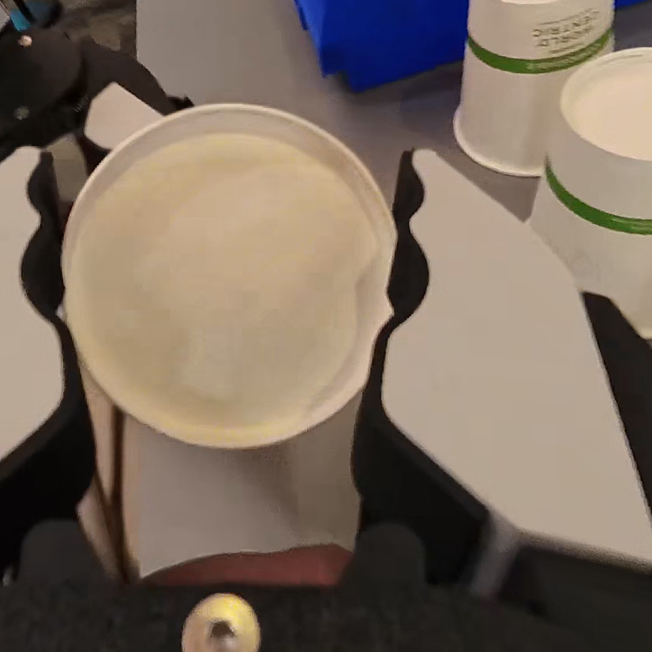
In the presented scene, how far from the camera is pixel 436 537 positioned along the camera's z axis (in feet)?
0.252

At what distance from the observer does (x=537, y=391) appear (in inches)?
3.23

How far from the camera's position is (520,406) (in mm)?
80

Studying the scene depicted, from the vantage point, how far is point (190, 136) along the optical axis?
0.114 meters

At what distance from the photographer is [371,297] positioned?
0.128 meters

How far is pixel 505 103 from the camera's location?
0.344m

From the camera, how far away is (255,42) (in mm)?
487

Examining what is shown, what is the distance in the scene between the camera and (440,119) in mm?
411

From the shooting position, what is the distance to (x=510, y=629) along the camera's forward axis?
59 millimetres
